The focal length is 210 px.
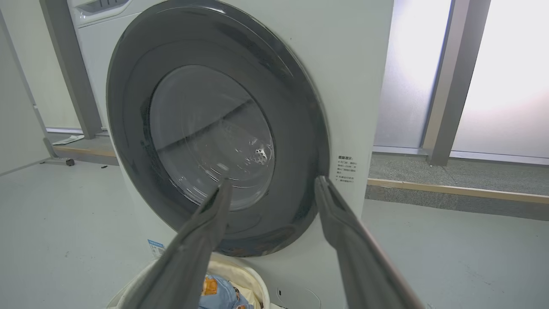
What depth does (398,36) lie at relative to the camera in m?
1.05

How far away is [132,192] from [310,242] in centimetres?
50.0

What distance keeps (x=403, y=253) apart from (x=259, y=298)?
59.8cm

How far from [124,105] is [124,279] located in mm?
592

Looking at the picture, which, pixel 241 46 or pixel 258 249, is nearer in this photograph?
pixel 241 46

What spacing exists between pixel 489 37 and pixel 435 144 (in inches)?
21.33

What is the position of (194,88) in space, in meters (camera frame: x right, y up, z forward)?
(-0.158, 0.129, 0.421)

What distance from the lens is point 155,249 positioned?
2.167ft

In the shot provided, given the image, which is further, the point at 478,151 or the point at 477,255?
the point at 478,151

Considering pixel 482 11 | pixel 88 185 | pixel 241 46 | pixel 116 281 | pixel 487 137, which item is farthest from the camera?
pixel 88 185

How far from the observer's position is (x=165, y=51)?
367mm

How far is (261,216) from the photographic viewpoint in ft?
1.39

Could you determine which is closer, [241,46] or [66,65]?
[241,46]

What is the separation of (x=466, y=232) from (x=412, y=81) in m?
0.76

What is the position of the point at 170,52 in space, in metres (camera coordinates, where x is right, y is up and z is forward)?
(-0.182, 0.177, 0.367)

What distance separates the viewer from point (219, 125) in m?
0.45

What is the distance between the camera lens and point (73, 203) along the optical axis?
1.12 metres

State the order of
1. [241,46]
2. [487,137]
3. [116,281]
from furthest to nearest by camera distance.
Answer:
[487,137], [116,281], [241,46]

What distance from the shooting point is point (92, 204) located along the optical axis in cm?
111.3

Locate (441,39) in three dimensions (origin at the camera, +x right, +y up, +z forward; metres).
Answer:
(0.834, 0.561, 1.004)

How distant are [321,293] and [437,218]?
0.76 meters

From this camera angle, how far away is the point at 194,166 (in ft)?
1.67

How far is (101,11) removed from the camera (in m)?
0.41
